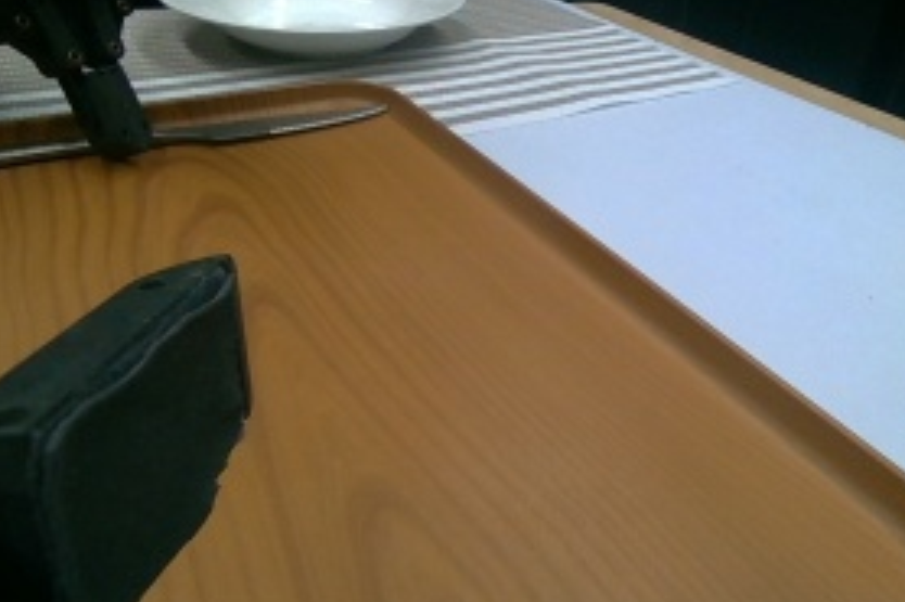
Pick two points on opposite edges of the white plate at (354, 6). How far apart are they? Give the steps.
Physical size ≈ 19.3 cm
Endpoints: (167, 6), (460, 6)
Size in pixels = 460 - 167 = 293 px
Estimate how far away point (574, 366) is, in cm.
23.6
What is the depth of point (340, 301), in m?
0.26
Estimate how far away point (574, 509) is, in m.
0.19
